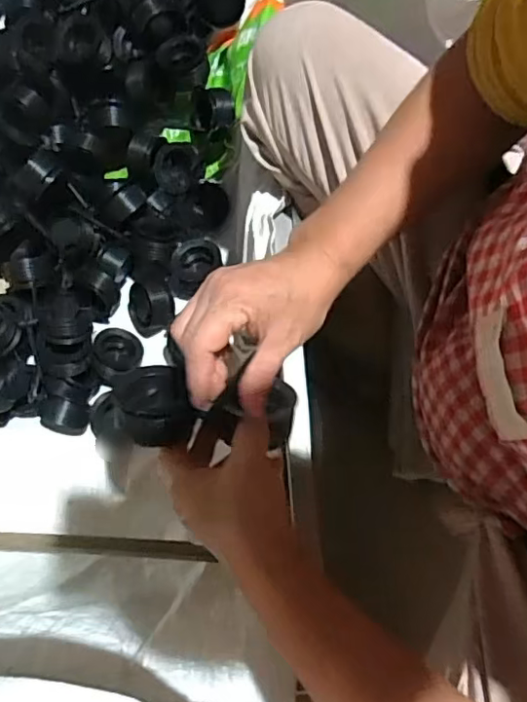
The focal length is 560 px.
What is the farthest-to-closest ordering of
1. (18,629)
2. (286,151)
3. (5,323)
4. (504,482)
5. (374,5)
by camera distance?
(374,5) → (5,323) → (286,151) → (18,629) → (504,482)

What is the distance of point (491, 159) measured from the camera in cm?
41.3

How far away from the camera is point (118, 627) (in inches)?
17.43

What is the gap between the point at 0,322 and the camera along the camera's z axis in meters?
0.591

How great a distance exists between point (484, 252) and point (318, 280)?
9.5cm

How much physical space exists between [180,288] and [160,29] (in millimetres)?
290

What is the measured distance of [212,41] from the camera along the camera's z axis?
66.2 centimetres

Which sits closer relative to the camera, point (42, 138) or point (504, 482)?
point (504, 482)

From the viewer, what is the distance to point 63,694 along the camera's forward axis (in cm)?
25.0

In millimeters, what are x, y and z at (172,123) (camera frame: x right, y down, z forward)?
(-114, -279, 687)

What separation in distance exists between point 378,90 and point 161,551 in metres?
0.426

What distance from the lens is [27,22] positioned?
2.253 feet

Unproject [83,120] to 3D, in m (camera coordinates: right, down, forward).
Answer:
(-0.221, -0.280, 0.672)

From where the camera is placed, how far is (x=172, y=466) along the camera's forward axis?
0.353m

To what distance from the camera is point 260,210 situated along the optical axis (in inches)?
22.17

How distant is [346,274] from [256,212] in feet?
0.726

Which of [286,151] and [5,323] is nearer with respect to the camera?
[286,151]

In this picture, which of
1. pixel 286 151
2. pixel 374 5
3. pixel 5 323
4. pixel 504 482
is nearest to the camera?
pixel 504 482

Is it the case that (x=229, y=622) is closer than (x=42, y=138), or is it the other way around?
(x=229, y=622)

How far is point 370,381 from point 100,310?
1.262 ft

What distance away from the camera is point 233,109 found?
662 millimetres

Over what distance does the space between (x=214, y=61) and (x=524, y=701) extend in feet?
2.224

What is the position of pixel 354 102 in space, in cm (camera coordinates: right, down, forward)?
(7.2, -20.5, 47.7)
